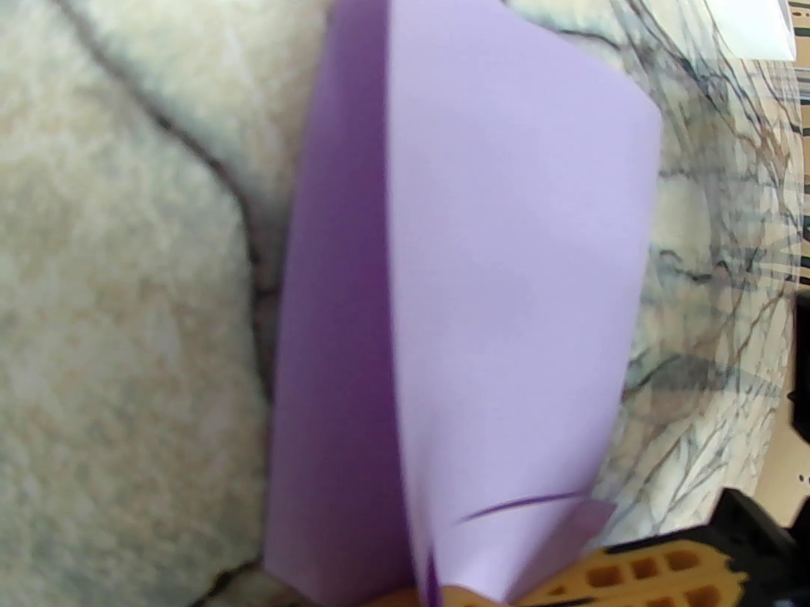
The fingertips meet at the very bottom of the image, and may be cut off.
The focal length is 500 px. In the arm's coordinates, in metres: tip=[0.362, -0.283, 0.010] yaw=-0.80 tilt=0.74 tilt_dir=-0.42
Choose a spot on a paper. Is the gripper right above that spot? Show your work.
Paper: at (509, 289)
Spot straight below the gripper: (404, 585)
Offset right in the picture ≈ 0.022 m
Offset up in the picture ≈ 0.058 m
Picture right, in the arm's axes = (cos(yaw), sin(yaw)) = (cos(-0.80), sin(-0.80)) = (0.697, -0.717)
Picture up, in the arm's axes = (-sin(yaw), cos(yaw)) = (0.717, 0.697)
Move = offset right × picture right + offset up × picture up = 0.022 × (0.697, -0.717) + 0.058 × (0.717, 0.697) = (0.057, 0.025) m
Goal = tip + move = (0.362, -0.283) + (0.057, 0.025) = (0.419, -0.258) m
Length of the move = √(0.057² + 0.025²) = 0.062 m
Lined up (within 0.02 m)? 0.062 ≥ 0.02, so no
